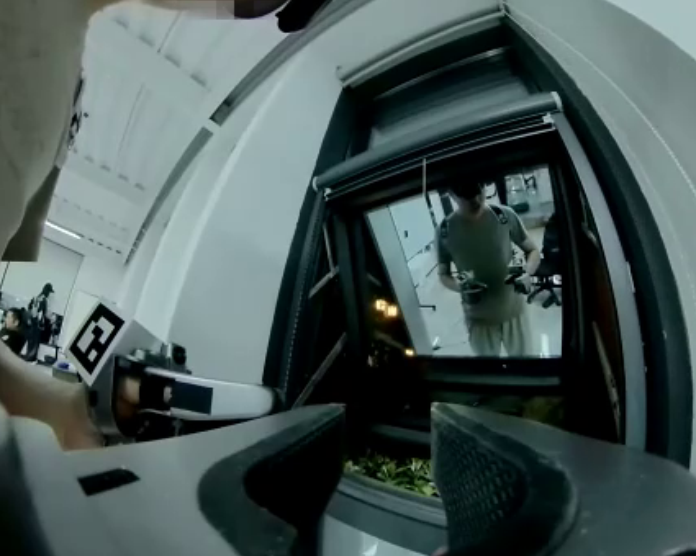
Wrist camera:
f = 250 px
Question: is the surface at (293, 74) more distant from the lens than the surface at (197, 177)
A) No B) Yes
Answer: A)

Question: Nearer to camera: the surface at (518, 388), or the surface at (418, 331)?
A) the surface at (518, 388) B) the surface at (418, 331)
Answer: A)

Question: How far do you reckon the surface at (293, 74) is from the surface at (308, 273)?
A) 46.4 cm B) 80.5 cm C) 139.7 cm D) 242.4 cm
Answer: B)

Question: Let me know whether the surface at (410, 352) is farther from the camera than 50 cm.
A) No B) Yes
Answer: B)

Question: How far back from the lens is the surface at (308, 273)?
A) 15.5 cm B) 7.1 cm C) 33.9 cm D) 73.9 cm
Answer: D)

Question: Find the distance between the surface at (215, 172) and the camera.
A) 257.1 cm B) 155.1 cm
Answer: B)

